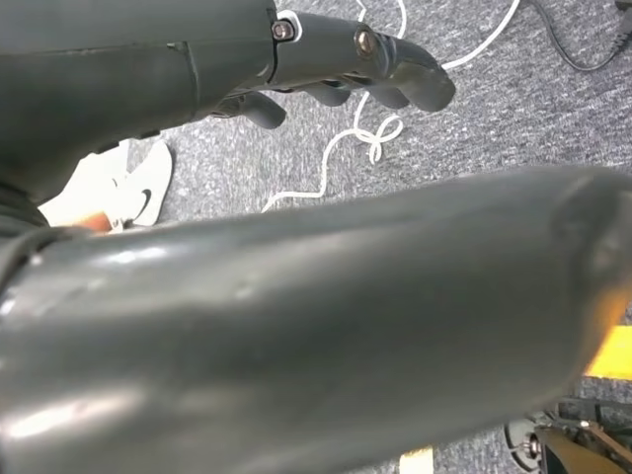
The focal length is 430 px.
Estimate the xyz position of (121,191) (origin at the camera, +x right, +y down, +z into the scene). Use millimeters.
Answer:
(-552, -130, 1215)

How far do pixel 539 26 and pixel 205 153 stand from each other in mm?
703

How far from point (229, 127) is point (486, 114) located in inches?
22.29

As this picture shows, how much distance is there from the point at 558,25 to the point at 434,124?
0.624ft

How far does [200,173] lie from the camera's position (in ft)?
3.25

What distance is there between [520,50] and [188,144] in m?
0.76

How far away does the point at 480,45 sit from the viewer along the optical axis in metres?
0.59

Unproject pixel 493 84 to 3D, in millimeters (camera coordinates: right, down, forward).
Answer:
(238, -205, 574)

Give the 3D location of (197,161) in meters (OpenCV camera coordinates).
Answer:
(-0.280, -0.177, 1.007)

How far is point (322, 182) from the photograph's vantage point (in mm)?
746

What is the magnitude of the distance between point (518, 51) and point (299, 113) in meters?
0.39

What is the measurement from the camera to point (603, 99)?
488 mm

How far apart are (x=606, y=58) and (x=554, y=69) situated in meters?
0.05

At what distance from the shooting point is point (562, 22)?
1.731 feet

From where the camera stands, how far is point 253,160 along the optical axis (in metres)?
0.88

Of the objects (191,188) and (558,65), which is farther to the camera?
(191,188)

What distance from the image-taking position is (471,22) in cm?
60.9

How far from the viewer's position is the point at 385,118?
0.68 metres

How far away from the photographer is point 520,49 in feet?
1.83

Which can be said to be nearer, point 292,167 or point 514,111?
point 514,111
